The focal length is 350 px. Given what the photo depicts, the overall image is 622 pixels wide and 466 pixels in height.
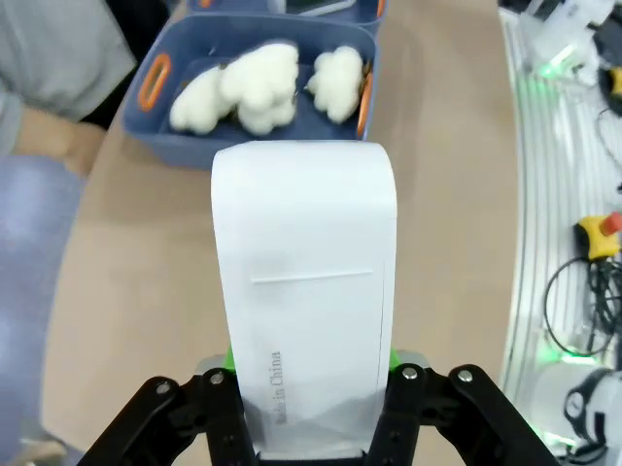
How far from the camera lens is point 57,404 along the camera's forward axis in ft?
1.183

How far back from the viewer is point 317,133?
0.440 meters

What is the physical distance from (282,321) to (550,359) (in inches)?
25.05

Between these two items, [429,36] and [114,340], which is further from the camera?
[429,36]

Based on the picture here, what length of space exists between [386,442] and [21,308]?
5.791 feet

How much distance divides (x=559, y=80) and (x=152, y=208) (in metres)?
0.918

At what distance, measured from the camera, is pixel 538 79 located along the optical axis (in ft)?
2.160

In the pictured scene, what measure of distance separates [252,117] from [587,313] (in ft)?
2.291

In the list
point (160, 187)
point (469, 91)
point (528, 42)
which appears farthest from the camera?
point (528, 42)

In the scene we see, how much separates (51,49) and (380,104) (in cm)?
51.8

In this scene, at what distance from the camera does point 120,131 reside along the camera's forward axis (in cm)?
44.8

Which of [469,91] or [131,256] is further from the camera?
[469,91]

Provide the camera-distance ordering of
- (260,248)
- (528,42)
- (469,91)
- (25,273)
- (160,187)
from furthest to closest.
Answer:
(25,273), (528,42), (469,91), (160,187), (260,248)

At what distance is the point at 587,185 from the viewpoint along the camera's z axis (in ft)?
1.970

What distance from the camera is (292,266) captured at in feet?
0.309

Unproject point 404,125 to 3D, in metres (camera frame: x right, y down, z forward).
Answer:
(0.128, -0.153, 0.452)

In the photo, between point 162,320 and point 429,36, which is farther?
point 429,36

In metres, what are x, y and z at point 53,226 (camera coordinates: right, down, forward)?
(-1.148, -0.052, 1.285)

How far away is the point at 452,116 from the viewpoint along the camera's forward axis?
45.8 cm

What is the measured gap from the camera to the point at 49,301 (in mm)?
1216

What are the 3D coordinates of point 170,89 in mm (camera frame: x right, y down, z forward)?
(-194, -206, 434)

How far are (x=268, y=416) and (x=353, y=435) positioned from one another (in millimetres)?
33

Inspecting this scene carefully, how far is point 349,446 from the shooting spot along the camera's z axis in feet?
0.382
